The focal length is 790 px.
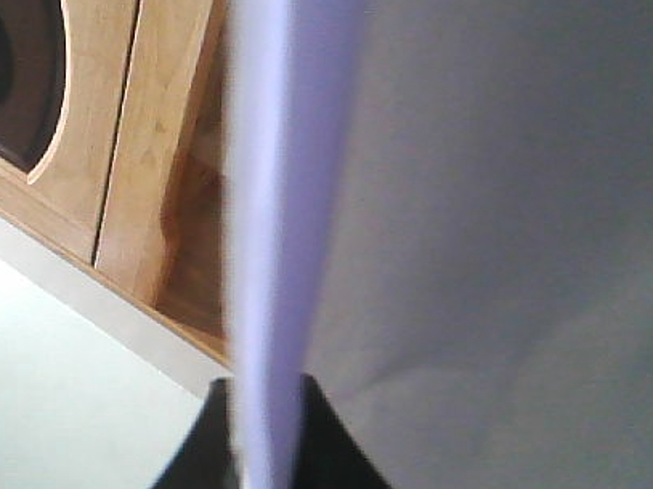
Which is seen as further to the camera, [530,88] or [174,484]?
[530,88]

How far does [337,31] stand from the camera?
0.843 feet

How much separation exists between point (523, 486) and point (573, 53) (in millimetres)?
220

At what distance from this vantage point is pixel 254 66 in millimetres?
281

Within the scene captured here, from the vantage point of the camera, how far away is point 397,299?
38.2cm

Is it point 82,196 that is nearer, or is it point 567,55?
point 567,55

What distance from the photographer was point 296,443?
0.098 m

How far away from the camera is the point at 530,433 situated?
396mm

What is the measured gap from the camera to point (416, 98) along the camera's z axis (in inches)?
12.15

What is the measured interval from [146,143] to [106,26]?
0.099 metres

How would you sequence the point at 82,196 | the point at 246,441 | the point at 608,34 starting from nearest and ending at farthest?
the point at 246,441 < the point at 608,34 < the point at 82,196

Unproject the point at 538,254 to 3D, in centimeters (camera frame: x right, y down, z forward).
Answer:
(8.9, 0.4, 34.7)

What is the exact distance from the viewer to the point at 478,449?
1.349ft

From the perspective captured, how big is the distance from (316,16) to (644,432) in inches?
10.43

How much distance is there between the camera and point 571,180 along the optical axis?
0.309m

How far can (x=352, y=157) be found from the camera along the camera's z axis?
358 millimetres

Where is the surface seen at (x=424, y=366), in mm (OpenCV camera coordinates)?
(47, 59, 389)

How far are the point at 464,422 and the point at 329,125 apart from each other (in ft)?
0.632

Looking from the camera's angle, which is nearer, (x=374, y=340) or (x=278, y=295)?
(x=278, y=295)

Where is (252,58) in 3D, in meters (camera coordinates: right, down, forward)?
(-0.028, -0.071, 0.302)

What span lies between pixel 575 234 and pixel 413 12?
11.1 centimetres

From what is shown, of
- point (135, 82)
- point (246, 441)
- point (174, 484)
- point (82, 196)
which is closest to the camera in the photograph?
point (174, 484)

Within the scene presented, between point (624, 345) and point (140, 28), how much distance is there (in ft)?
1.197
